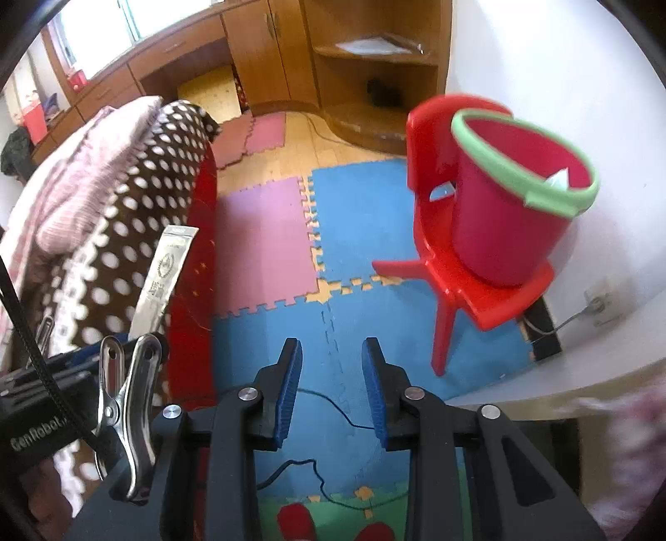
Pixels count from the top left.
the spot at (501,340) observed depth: 59.4 cm.
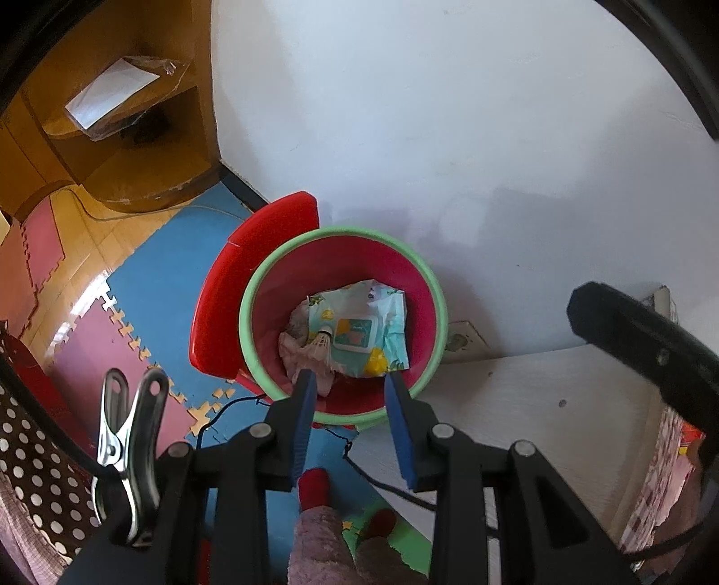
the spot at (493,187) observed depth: 28.1 cm.
